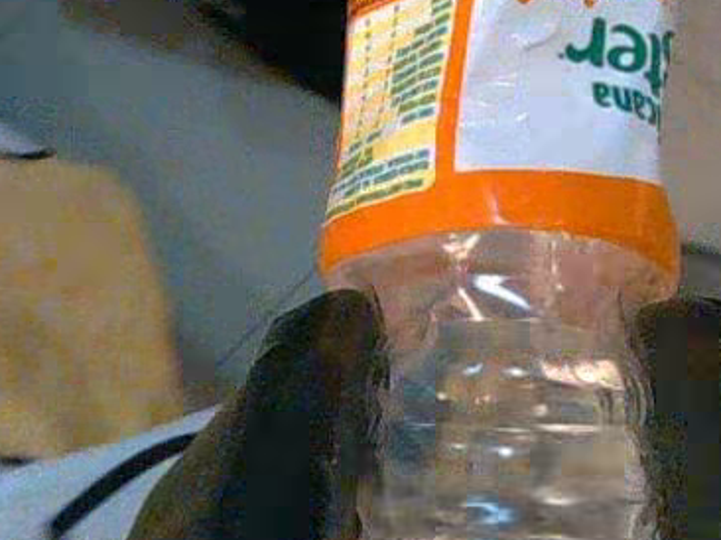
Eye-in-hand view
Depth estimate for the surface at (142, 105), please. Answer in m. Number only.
0.918
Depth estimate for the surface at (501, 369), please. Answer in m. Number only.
0.101
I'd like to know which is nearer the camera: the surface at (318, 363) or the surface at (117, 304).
surface at (318, 363)
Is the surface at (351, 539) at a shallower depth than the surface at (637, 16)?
yes
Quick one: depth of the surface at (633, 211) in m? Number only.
0.104
